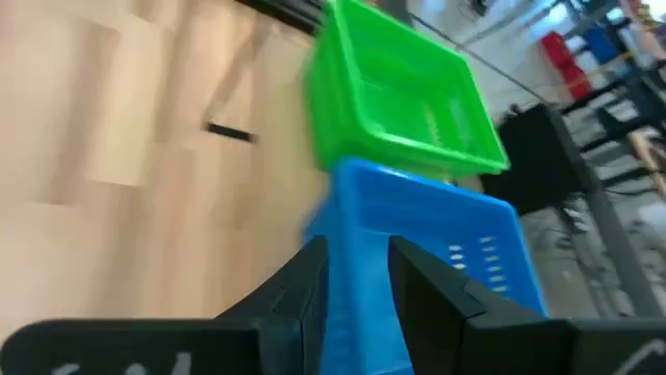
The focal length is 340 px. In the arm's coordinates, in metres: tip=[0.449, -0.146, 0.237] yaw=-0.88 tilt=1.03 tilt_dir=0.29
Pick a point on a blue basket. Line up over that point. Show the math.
Blue basket: at (385, 202)
Where the gripper would land: (184, 337)
Error right in the picture ≈ 0.058 m
Error up in the picture ≈ 0.058 m
Picture right, in the arm's axes = (cos(yaw), sin(yaw)) = (cos(-0.88), sin(-0.88)) = (0.637, -0.771)
Picture up, in the arm's axes = (-sin(yaw), cos(yaw)) = (0.771, 0.637)
Move = error right × picture right + error up × picture up = 0.058 × (0.637, -0.771) + 0.058 × (0.771, 0.637) = (0.082, -0.008) m
Target = tip + move = (0.449, -0.146) + (0.082, -0.008) = (0.531, -0.154) m
Length of the move = √(0.082² + (-0.008)²) = 0.082 m
Lined up to begin with (within 0.02 m)? 0.082 ≥ 0.02, so no
